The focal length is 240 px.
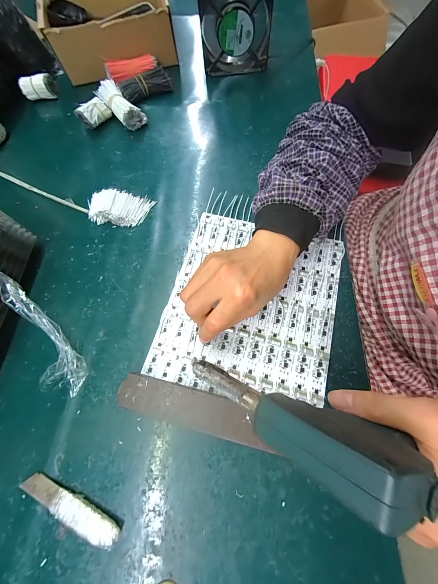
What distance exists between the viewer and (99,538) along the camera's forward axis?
0.223 metres

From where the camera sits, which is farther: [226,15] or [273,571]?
[226,15]

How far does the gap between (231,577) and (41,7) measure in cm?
83.4

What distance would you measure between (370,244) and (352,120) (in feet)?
0.562

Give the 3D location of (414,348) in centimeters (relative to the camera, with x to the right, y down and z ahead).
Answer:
(21.3, 6.0, 25.8)

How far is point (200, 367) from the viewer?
0.731 feet

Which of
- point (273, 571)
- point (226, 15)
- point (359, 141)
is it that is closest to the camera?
point (273, 571)

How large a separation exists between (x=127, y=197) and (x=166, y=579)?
42.1 centimetres

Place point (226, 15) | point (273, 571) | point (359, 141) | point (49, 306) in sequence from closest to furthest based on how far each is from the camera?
1. point (273, 571)
2. point (359, 141)
3. point (49, 306)
4. point (226, 15)

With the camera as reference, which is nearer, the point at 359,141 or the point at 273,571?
the point at 273,571

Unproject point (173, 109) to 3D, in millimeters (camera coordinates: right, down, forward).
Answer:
(-82, -336, 427)

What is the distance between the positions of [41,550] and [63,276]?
27.5 cm

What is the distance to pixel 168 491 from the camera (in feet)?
0.769

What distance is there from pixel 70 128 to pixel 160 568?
62.2 centimetres

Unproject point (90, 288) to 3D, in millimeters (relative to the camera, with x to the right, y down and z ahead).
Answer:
(-168, -6, 317)

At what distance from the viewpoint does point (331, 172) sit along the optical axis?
0.261 m

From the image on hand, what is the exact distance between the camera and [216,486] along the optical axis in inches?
9.20

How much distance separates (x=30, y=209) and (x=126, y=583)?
454 millimetres

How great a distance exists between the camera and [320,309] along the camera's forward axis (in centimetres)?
28.3

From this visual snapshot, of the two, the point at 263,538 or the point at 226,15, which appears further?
the point at 226,15

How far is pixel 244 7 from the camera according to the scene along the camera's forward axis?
1.189 feet

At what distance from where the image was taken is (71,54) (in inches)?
16.47

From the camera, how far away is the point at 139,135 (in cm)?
41.4
